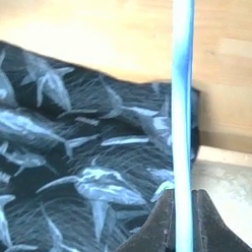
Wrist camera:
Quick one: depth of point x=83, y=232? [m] 0.507 metres
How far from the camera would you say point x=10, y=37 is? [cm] 56.0 centimetres
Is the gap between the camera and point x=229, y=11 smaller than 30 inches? Yes
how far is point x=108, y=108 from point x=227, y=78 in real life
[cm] 14.5 centimetres
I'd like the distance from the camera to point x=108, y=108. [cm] 51.1 centimetres
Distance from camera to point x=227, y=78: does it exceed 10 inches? Yes
